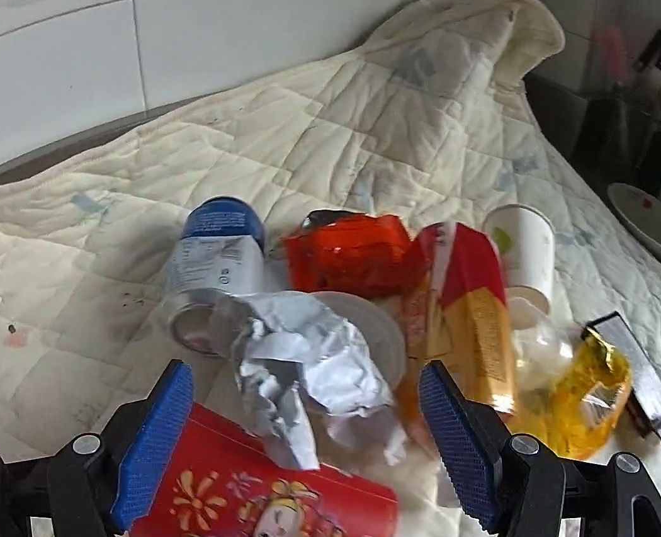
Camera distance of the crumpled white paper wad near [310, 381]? roughly 6.5 inches
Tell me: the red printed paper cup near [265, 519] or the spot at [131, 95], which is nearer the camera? the red printed paper cup near [265, 519]
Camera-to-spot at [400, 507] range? roughly 7.3 inches
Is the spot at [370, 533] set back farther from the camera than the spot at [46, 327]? no
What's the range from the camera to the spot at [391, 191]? roughly 15.1 inches
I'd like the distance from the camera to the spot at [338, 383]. roughly 7.0 inches
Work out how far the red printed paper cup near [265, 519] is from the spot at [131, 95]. roughly 12.9 inches
